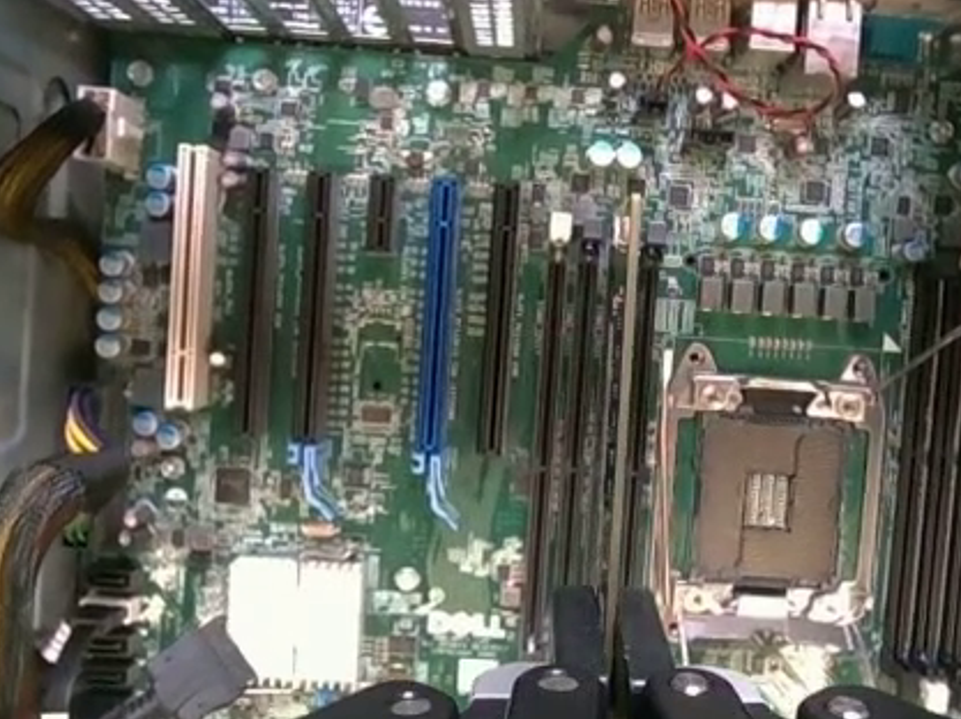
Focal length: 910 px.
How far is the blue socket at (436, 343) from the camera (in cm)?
29.7
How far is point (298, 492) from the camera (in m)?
0.31
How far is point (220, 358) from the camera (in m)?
0.29
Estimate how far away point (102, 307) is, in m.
0.30
